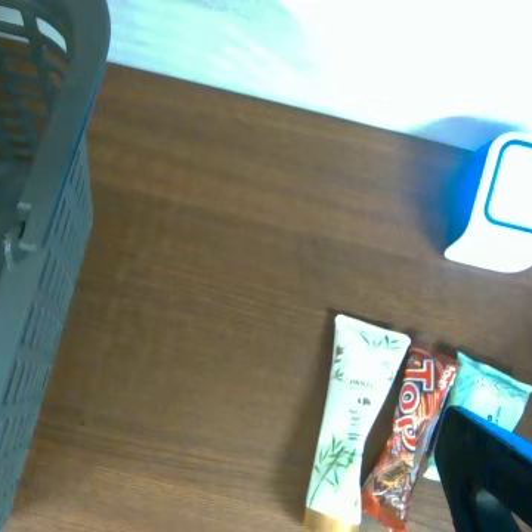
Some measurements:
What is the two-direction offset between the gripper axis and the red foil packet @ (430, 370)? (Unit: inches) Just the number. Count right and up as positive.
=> 8.8, -8.9
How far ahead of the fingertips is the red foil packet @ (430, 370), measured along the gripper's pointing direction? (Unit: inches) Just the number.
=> 12.2
